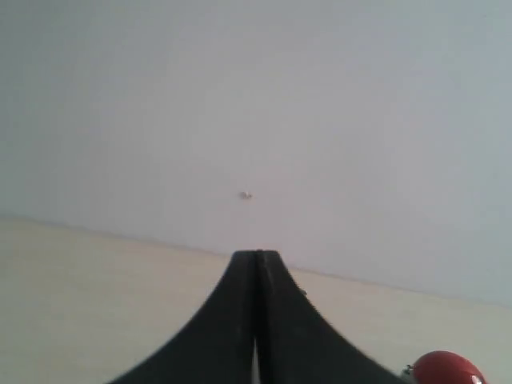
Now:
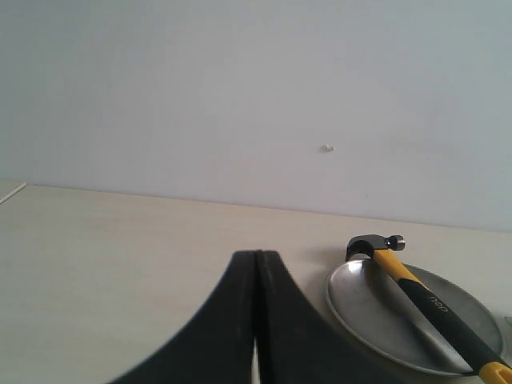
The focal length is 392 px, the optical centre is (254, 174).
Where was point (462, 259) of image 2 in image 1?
[357, 318]
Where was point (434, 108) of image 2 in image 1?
[344, 176]
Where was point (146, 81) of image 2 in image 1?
[68, 116]
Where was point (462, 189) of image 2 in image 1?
[363, 250]
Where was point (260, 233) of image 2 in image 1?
[170, 282]
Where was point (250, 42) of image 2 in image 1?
[182, 94]
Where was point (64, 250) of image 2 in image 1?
out of view
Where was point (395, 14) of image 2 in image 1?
[317, 90]
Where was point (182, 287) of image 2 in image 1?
[77, 344]
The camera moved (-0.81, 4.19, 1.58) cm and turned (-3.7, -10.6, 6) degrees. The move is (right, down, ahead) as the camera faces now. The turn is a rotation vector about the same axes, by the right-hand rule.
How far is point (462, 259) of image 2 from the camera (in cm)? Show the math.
Match in image 1: (357, 318)
Lens distortion: small
Without the rotation = (357, 318) rotated by (3.7, 10.6, -6) degrees = (451, 283)
Parallax in y = 283 - 259 = 24 px
Pixels from centre = 283 - 174 = 109 px
Depth = (focal length * move down - pixels from centre * move ahead) / parallax = (392 * 4.19 - 109 * 1.58) / 24 = (1642.48 - 172.22) / 24 = 1470.26 / 24 = 61.3 cm
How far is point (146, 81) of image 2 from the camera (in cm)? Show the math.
Match in image 1: (68, 116)
Lens distortion: small
Without the rotation = (68, 116) rotated by (3.7, 10.6, -6) degrees = (143, 110)
Parallax in y = 110 - 81 = 29 px
Pixels from centre = 110 - 174 = -64 px
Depth = (focal length * move down - pixels from centre * move ahead) / parallax = (392 * 4.19 - (-64) * 1.58) / 29 = (1642.48 - (-101.12)) / 29 = 1743.6 / 29 = 60.1 cm
